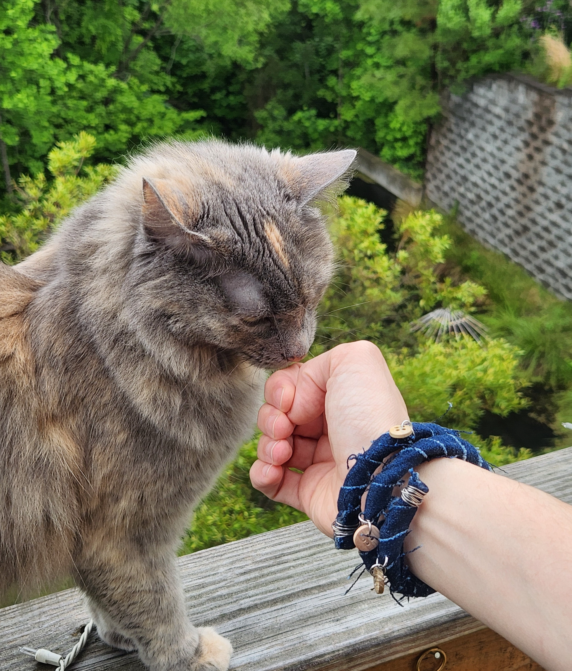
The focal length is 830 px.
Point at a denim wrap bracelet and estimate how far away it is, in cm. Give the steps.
Position in the image: (388, 507)
Edges: (375, 588), (422, 424)
Size in pixels = sqrt((422 - 375)^2 + (588 - 424)^2) = 171 px
True size: about 7.5 cm
Distance = focal length * true size / size in pixels = 830 * 7.5 / 171 = 36.4 cm
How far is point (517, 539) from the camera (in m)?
0.339
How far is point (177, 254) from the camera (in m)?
0.392
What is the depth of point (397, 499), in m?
0.362
